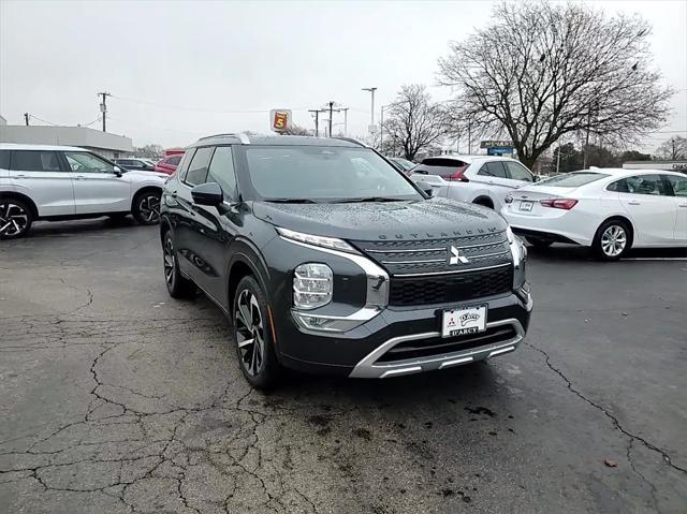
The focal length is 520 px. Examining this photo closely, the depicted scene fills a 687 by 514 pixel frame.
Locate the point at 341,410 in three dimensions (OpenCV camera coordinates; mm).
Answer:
(-10, 999, 3385)

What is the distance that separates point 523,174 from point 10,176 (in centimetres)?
1084

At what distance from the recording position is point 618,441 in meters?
3.05

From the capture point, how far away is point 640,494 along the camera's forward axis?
2.57 m

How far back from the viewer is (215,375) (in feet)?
12.8

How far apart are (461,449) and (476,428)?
27cm

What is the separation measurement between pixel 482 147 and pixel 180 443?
3334 centimetres

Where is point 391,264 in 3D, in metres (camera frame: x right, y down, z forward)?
(0.28, 0.04, 3.01)

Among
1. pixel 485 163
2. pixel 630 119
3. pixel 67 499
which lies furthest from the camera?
pixel 630 119

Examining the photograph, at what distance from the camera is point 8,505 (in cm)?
242

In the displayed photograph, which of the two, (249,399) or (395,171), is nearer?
(249,399)

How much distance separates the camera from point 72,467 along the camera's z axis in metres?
2.72

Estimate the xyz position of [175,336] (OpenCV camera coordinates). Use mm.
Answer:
(-1538, 727, 4762)

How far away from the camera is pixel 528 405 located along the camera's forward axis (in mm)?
3477

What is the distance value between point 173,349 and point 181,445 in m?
1.62

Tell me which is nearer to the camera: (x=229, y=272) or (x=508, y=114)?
(x=229, y=272)

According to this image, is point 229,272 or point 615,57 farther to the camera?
point 615,57

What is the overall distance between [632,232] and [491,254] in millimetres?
6520

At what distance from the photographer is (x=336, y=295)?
2996 mm

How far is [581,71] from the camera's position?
2695 centimetres

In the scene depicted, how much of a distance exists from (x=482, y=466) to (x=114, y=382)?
261cm

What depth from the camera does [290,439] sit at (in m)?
3.03

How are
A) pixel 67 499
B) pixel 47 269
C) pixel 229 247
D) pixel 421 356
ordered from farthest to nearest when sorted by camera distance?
pixel 47 269
pixel 229 247
pixel 421 356
pixel 67 499
